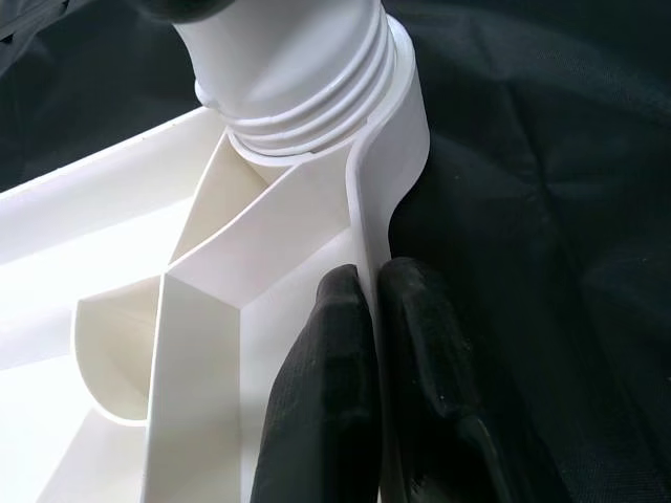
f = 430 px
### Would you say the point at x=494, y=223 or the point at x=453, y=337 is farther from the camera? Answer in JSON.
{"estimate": "point at x=494, y=223"}

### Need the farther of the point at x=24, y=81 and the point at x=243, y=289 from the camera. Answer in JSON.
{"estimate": "point at x=24, y=81"}

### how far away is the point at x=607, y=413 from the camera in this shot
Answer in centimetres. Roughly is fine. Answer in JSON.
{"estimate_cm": 9}

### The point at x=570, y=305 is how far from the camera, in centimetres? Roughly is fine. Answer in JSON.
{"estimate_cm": 10}

